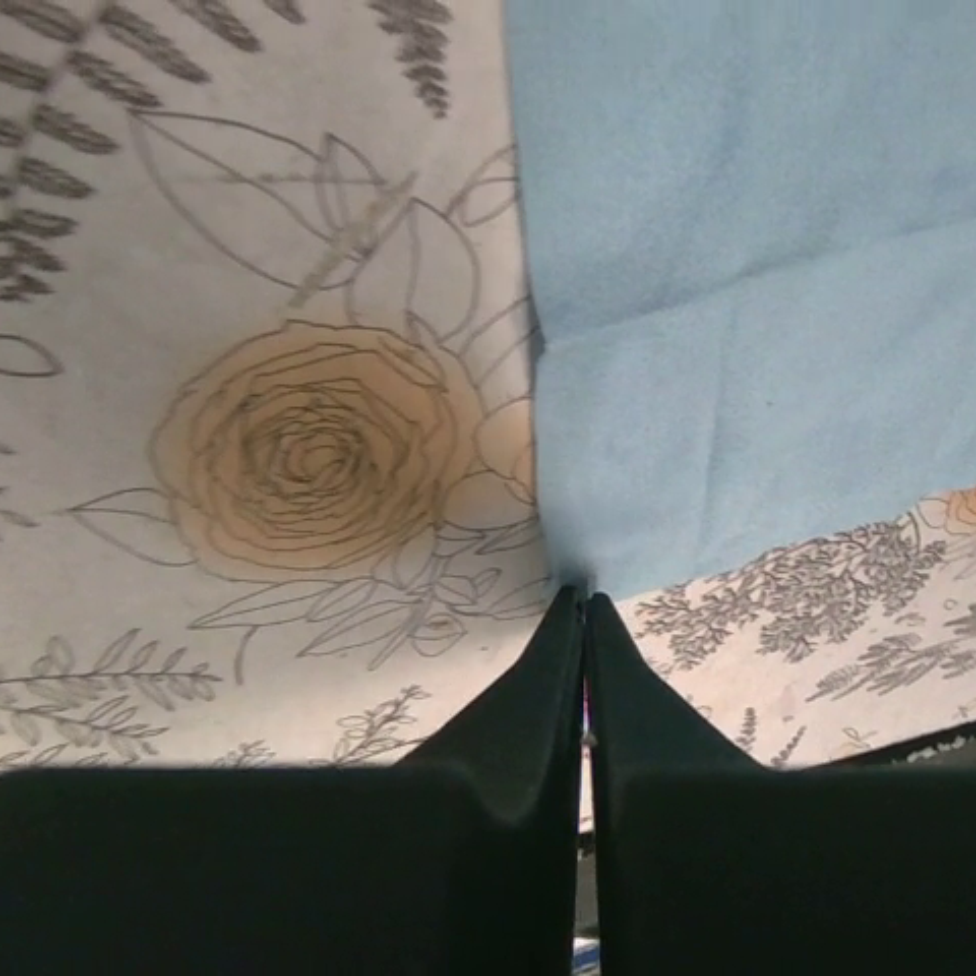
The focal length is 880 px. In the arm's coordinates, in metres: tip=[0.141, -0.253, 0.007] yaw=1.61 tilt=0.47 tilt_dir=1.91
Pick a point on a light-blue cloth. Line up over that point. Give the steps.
Light-blue cloth: pixel (885, 202)
Spot straight below the gripper: (580, 597)
Gap right in the image ≈ 0.047 m
Gap up in the image ≈ 0.062 m
Image right, in the arm's axes = (cos(yaw), sin(yaw)) = (cos(1.61), sin(1.61)) = (-0.039, 0.999)
Image up, in the arm's axes = (-sin(yaw), cos(yaw)) = (-0.999, -0.039)
Move = gap right · image right + gap up · image up = 0.047 · (-0.039, 0.999) + 0.062 · (-0.999, -0.039) = (-0.064, 0.045) m
New position = tip + move = (0.141, -0.253) + (-0.064, 0.045) = (0.077, -0.208) m
Length of the move = √((-0.064)² + 0.045²) = 0.078 m
Already lined up (within 0.02 m)? 0.078 ≥ 0.02, so no
